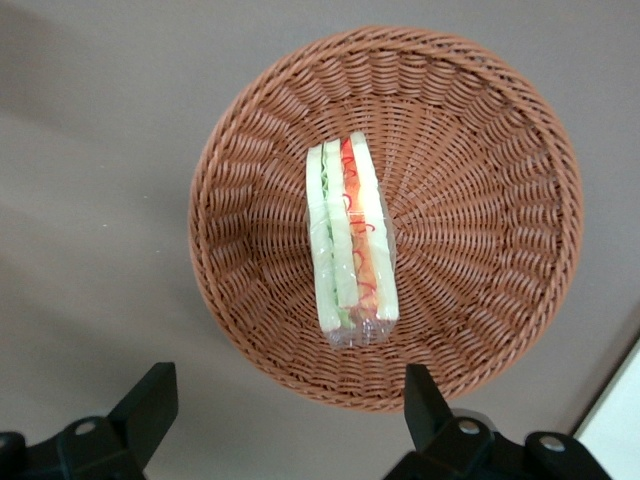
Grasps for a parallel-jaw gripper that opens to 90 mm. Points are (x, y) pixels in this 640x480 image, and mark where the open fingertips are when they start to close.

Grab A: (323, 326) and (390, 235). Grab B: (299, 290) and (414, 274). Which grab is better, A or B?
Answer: B

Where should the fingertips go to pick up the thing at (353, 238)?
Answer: [[299, 269], [408, 270]]

